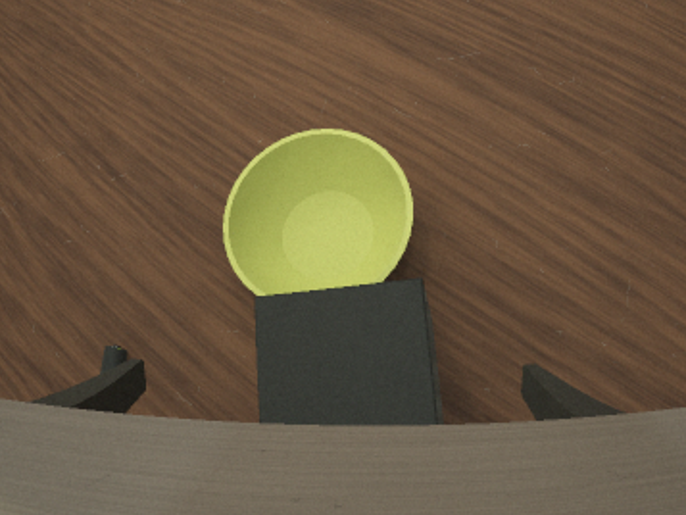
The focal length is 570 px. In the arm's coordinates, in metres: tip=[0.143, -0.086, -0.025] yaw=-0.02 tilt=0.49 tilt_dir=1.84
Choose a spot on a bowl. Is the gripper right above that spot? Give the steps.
Bowl: pixel (318, 214)
Going straight down, the gripper lands at: (371, 398)
Gap right in the picture ~ -0.043 m
Gap up in the picture ~ 0.107 m
Picture right, in the arm's axes = (cos(yaw), sin(yaw)) = (cos(-0.02), sin(-0.02)) = (1.000, -0.020)
Picture up, in the arm's axes = (-sin(yaw), cos(yaw)) = (0.020, 1.000)
Move = gap right * picture right + gap up * picture up = -0.043 * (1.000, -0.020) + 0.107 * (0.020, 1.000) = (-0.041, 0.108) m
Target = tip + move = (0.143, -0.086) + (-0.041, 0.108) = (0.102, 0.022) m
Distance to move = sqrt((-0.041)**2 + 0.108**2) = 0.116 m
Lined up (within 0.02 m)? 0.116 >= 0.02, so no
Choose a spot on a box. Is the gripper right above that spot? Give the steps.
Box: pixel (348, 356)
Going straight down, the gripper lands at: (371, 398)
Gap right in the picture ~ -0.008 m
Gap up in the picture ~ 0.016 m
Picture right, in the arm's axes = (cos(yaw), sin(yaw)) = (cos(-0.02), sin(-0.02)) = (1.000, -0.020)
Picture up, in the arm's axes = (-sin(yaw), cos(yaw)) = (0.020, 1.000)
Move = gap right * picture right + gap up * picture up = -0.008 * (1.000, -0.020) + 0.016 * (0.020, 1.000) = (-0.008, 0.016) m
Target = tip + move = (0.143, -0.086) + (-0.008, 0.016) = (0.135, -0.070) m
Distance to move = sqrt((-0.008)**2 + 0.016**2) = 0.018 m
Lined up (within 0.02 m)? 0.018 < 0.02, so yes
